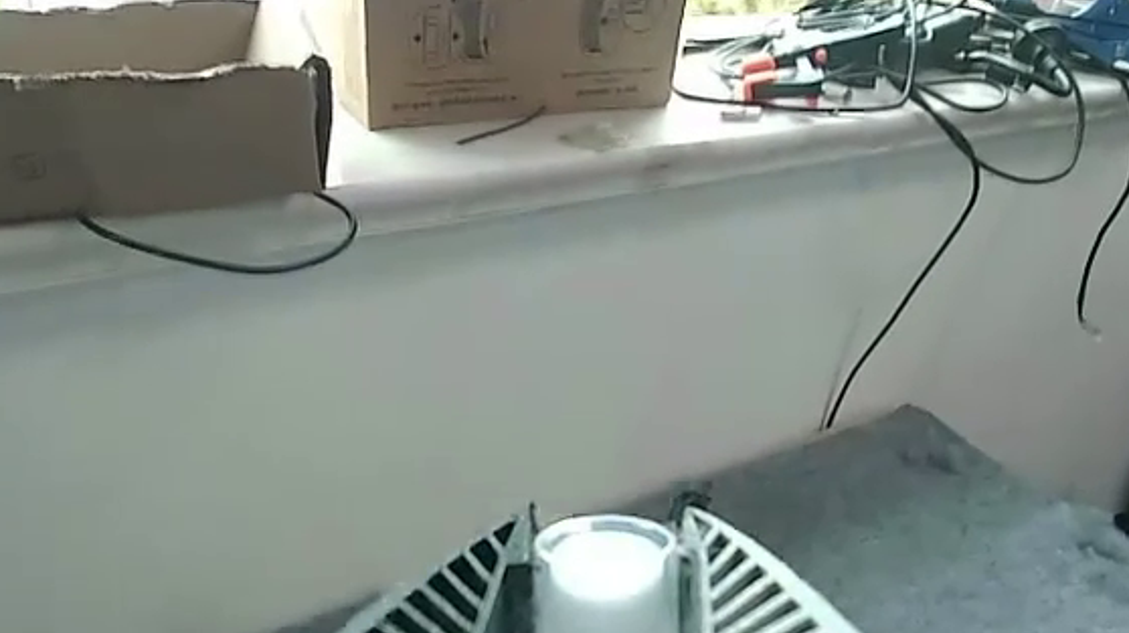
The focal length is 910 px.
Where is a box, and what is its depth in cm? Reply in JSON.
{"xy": [472, 17], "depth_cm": 45.8}
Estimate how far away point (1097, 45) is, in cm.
70.4
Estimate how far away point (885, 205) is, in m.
0.659
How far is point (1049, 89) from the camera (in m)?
0.664
